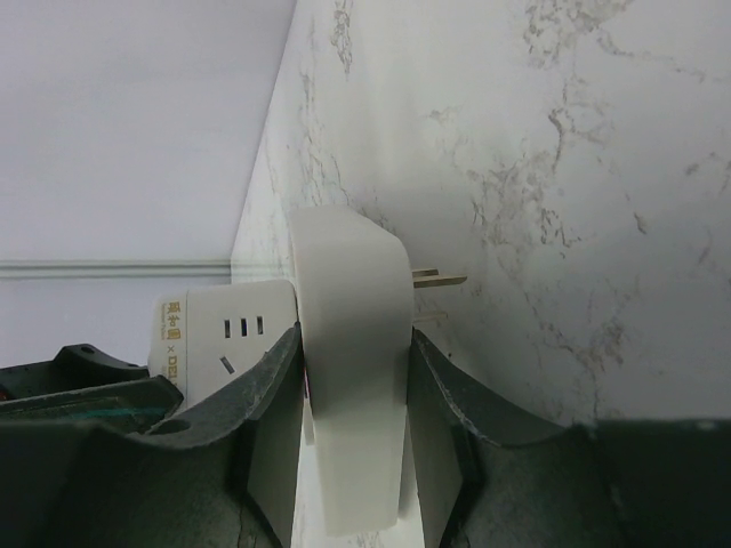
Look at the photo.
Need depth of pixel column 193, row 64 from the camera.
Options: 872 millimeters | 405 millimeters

405 millimeters

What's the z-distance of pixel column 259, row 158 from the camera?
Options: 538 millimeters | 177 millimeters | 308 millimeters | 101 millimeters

538 millimeters

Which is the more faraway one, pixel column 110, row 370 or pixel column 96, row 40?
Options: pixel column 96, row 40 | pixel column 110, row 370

pixel column 96, row 40

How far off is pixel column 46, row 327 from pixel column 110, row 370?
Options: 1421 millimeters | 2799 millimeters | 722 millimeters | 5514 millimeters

722 millimeters

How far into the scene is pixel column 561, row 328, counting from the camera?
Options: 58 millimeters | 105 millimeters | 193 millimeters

105 millimeters

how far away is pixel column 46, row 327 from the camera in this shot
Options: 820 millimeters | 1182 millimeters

820 millimeters

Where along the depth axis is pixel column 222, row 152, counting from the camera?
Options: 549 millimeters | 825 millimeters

549 millimeters

